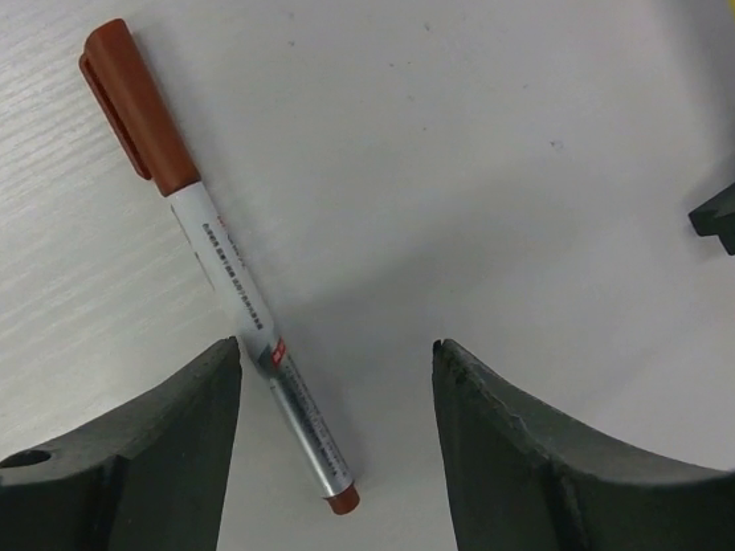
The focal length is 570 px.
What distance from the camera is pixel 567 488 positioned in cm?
6.2

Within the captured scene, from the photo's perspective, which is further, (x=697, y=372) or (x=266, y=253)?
(x=697, y=372)

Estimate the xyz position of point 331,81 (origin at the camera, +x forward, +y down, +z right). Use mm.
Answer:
(154, -52, -10)

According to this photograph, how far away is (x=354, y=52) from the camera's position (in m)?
0.154

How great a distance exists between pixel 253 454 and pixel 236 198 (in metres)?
0.072

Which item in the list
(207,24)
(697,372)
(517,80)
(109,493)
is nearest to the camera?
(109,493)

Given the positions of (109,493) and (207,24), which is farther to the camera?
(207,24)

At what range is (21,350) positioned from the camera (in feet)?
0.470

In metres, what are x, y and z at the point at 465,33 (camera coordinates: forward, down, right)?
(0.161, -0.067, 0.027)

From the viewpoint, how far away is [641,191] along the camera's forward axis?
179 millimetres

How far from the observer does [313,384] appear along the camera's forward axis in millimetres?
162

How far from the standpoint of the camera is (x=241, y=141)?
15.0 centimetres

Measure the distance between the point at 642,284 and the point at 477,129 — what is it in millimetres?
73

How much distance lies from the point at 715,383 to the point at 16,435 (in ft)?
0.700

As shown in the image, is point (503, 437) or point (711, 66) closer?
point (503, 437)

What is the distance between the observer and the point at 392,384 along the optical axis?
0.549 feet

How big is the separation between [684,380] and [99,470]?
18.4cm

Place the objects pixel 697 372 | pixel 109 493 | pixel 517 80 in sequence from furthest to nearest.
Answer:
pixel 697 372 → pixel 517 80 → pixel 109 493

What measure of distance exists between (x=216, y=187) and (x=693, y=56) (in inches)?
5.82

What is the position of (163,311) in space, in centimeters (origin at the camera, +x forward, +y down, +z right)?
(15.0, 1.0, -5.5)

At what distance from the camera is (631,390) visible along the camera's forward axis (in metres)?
0.186

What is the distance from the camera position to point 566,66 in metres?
0.169

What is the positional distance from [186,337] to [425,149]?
0.276ft
